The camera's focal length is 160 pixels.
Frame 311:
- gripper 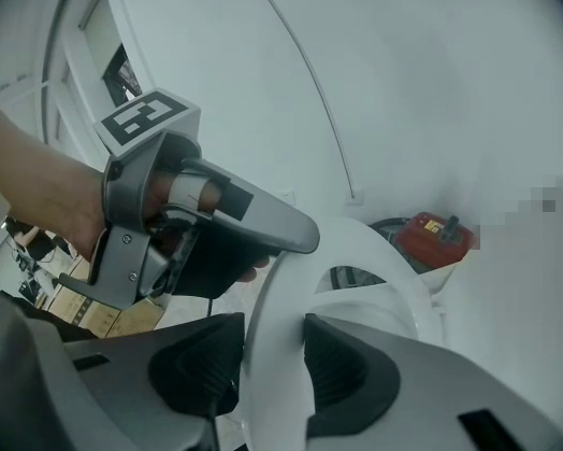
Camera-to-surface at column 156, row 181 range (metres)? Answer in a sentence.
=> I'd say 0.083 m.
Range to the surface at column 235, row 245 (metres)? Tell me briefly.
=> Roughly 0.132 m from the viewpoint.
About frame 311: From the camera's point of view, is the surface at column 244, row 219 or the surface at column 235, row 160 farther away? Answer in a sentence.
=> I'd go with the surface at column 235, row 160.
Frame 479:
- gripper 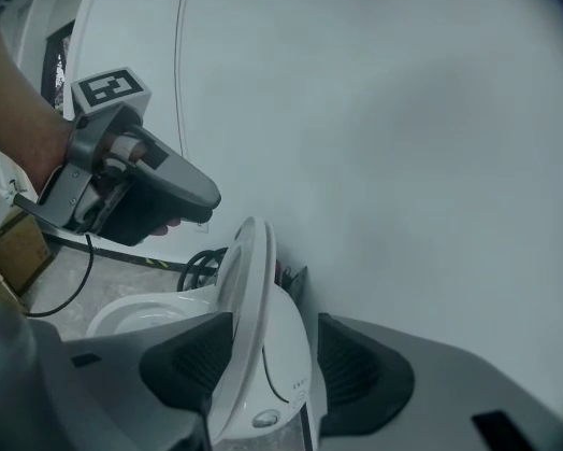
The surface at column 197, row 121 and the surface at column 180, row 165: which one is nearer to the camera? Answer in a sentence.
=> That would be the surface at column 180, row 165.
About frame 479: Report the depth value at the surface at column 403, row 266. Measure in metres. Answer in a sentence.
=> It's about 0.305 m away.
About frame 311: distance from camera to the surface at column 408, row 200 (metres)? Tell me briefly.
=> 0.663 m, roughly.
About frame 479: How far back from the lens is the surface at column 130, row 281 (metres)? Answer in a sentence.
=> I'd estimate 0.799 m.
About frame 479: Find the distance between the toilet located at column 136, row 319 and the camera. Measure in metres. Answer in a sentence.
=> The camera is 0.393 m from the toilet located at column 136, row 319.
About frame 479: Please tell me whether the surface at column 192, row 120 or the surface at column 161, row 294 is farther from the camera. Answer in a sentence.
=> The farther one is the surface at column 192, row 120.
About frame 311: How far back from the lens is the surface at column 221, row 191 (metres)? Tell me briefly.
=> 0.091 m.
